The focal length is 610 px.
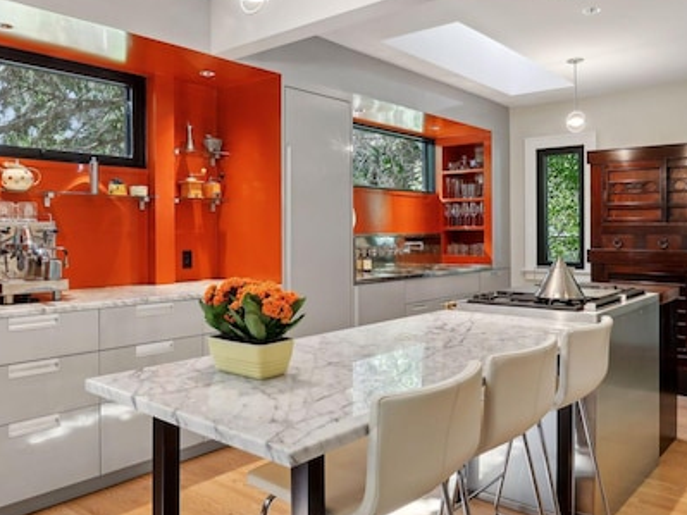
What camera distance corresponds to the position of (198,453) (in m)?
3.51

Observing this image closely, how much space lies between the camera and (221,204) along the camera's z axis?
418 cm

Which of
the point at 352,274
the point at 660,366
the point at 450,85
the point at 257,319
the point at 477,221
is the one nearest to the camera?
the point at 257,319

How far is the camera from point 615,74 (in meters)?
4.84

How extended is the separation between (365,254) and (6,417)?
3166 mm

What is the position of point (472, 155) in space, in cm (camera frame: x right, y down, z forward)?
(134, -106, 627)

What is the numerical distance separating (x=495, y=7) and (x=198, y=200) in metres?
2.22

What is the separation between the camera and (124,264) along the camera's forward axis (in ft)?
12.4

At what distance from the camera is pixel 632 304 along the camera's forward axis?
2.85 meters

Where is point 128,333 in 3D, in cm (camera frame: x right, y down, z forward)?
(-107, 38, 309)

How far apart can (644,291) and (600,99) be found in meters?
2.87

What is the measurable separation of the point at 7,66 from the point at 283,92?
150 centimetres

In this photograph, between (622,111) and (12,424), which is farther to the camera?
(622,111)

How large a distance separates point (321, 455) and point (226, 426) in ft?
0.67

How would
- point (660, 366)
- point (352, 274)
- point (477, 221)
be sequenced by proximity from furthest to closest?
point (477, 221) → point (352, 274) → point (660, 366)

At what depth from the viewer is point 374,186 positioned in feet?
17.9

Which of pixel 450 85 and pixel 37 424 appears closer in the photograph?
pixel 37 424

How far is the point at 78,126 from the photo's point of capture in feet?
11.7

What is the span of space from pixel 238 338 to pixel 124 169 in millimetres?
2425

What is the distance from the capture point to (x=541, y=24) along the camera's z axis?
3.67m

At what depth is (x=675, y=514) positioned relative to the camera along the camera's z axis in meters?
2.76

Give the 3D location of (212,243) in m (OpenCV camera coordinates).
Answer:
(-0.89, -0.10, 4.20)

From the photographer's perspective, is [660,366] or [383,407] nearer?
[383,407]
